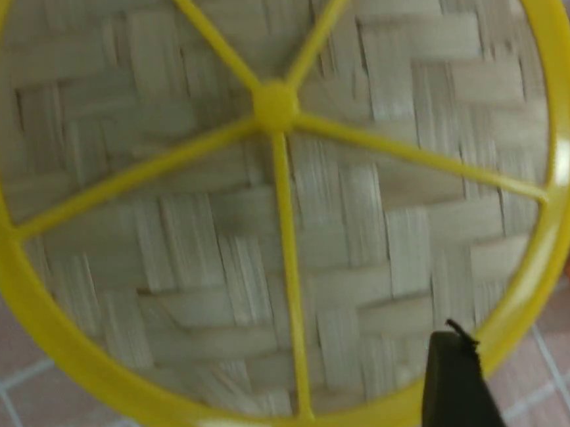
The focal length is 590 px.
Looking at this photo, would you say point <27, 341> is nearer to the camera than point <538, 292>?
Nope
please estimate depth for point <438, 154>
Its depth is about 0.205 metres.
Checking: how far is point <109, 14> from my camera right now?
Roughly 0.205 metres.
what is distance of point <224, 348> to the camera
It's roughly 0.207 metres from the lens.
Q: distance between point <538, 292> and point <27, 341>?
Somewhere around 0.228 metres.
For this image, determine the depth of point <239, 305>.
Roughly 0.206 metres from the viewpoint.
